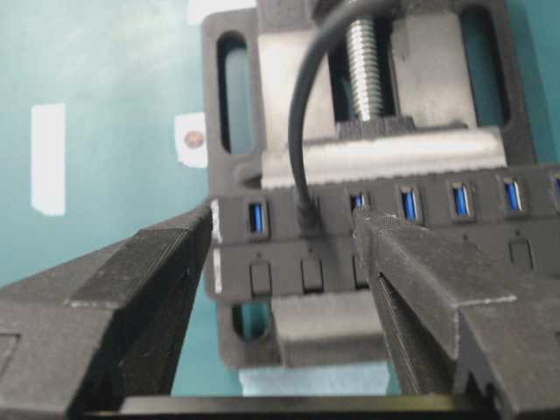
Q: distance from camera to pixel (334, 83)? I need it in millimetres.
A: Looks like 302 millimetres.
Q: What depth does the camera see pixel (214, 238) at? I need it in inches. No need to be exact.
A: Pixel (214, 238) sits about 9 inches away.
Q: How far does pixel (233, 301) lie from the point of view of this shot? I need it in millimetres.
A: Depth: 228 millimetres.
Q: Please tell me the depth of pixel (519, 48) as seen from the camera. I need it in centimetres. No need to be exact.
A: Its depth is about 30 centimetres.
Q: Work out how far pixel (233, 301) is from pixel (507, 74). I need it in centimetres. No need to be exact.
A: ~18 centimetres
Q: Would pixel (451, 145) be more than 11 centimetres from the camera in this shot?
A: yes
